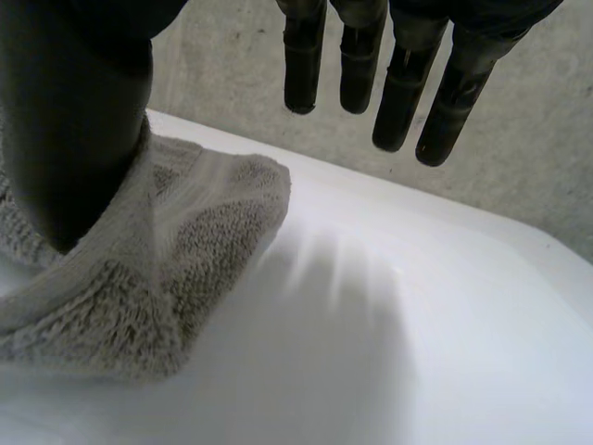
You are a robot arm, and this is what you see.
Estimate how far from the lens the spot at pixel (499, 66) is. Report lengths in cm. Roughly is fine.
53
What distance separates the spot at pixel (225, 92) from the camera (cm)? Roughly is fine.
61
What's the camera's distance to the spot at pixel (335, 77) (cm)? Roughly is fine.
57
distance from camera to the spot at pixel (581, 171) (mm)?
553
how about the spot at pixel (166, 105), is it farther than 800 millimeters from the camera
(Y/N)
N
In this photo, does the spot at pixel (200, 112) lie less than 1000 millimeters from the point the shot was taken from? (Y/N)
Y
